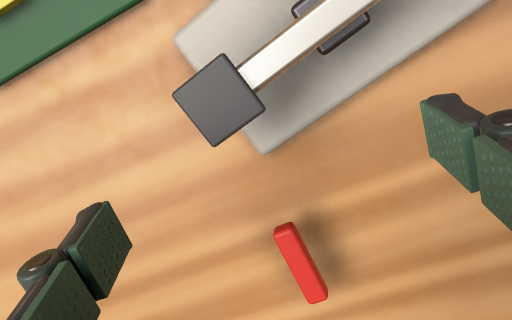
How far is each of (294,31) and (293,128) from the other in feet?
0.23

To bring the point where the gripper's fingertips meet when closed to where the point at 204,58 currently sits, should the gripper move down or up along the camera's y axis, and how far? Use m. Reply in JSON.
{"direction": "up", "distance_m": 0.067}

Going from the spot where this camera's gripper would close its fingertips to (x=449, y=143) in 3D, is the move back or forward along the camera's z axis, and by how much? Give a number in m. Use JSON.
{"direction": "back", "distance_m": 0.027}

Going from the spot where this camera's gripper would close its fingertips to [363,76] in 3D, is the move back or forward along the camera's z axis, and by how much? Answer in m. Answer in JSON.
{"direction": "forward", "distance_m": 0.064}

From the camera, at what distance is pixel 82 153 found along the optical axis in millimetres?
288

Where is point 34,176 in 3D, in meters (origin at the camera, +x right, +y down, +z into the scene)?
(-0.156, 0.012, 0.299)

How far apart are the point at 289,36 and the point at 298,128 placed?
0.07 metres

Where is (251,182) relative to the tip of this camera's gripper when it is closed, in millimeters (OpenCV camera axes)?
(-7, 6, 105)

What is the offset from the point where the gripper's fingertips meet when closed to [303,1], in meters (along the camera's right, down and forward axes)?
(0.018, -0.082, 0.023)

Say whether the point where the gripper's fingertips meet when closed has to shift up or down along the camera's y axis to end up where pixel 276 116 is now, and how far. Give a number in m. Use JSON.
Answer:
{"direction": "up", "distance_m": 0.034}

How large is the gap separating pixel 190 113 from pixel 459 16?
0.15m

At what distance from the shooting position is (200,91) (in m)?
0.20

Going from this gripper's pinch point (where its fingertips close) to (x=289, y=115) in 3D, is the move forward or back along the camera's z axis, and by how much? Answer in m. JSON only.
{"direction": "forward", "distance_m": 0.077}

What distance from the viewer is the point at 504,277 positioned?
0.27 meters

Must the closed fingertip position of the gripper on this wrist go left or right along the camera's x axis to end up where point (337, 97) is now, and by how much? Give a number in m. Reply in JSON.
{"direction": "right", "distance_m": 0.042}

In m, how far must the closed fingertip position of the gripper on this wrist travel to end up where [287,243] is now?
0.09

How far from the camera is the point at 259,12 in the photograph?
0.762 feet

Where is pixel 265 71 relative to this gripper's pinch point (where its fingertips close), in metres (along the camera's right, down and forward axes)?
(0.000, -0.050, 0.028)

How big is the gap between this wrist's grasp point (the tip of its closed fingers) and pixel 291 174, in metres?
0.10

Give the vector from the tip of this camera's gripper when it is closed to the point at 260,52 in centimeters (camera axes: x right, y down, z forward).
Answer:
(-0.2, -5.9, 2.5)
